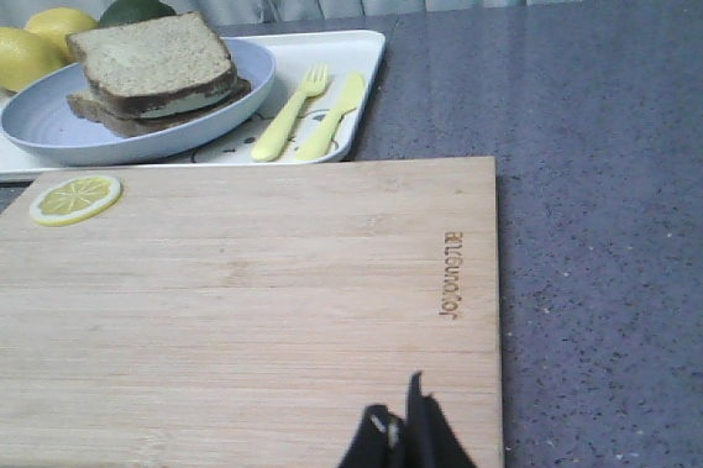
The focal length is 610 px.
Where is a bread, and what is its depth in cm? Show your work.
Pixel: (163, 67)
Edges: (87, 80), (229, 55)
Apparent span = √((229 - 87)² + (80 - 55)²) = 144 px
Actual span ≈ 10.8 cm
Depth = focal length × actual span / apparent span = 610 × 10.8 / 144 = 45.8 cm
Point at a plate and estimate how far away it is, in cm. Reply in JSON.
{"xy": [40, 122], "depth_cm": 52.4}
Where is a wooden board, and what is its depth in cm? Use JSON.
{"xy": [202, 336], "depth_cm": 30.2}
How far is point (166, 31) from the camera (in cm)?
52.5
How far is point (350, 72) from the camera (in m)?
0.573
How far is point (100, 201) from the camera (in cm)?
40.6
